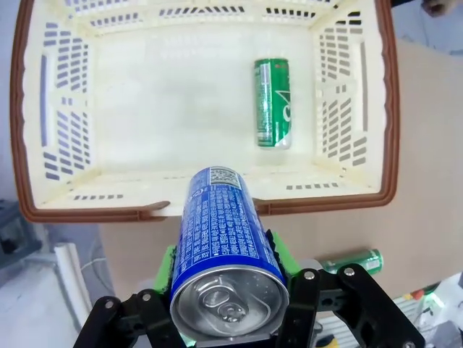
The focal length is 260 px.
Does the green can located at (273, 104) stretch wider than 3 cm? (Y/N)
Y
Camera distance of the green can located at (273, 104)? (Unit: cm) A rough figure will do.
Looks like 35 cm.
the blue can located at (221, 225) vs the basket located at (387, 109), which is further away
The basket is further.
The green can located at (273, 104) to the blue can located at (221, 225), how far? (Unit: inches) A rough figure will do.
Just about 11 in.
